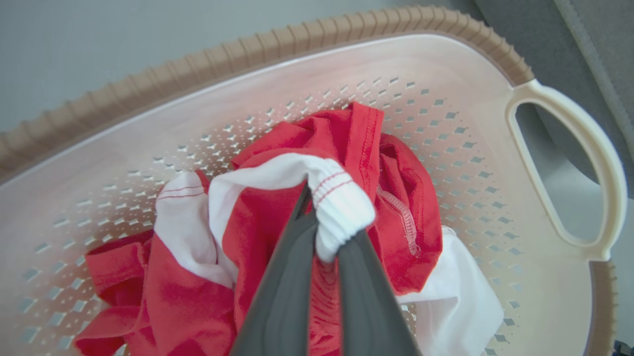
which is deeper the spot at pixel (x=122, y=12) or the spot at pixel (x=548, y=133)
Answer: The spot at pixel (x=548, y=133) is the more distant one.
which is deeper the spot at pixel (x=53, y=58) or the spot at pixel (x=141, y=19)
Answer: The spot at pixel (x=141, y=19) is the more distant one.
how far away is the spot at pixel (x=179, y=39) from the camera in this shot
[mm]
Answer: I'd estimate 203 mm.
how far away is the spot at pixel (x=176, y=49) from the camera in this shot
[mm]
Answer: I'd say 202 mm.
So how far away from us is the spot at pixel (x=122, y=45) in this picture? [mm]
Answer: I'd say 185 mm.
